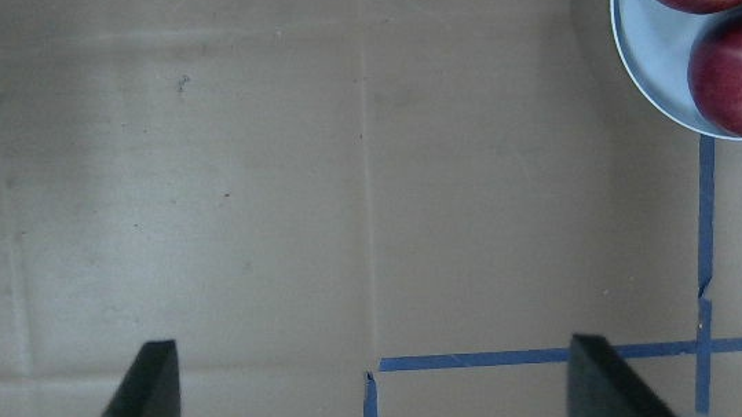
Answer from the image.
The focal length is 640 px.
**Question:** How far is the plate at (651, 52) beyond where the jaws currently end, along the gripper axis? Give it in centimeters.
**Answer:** Still 26.8 centimeters.

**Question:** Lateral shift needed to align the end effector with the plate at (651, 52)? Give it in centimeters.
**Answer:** Probably 20.2 centimeters right.

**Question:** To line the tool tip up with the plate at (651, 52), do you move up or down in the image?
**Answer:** Head up to aim at the plate at (651, 52).

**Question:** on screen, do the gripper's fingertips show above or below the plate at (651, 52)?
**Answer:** The gripper's fingertips appear below the plate at (651, 52) in the photo.

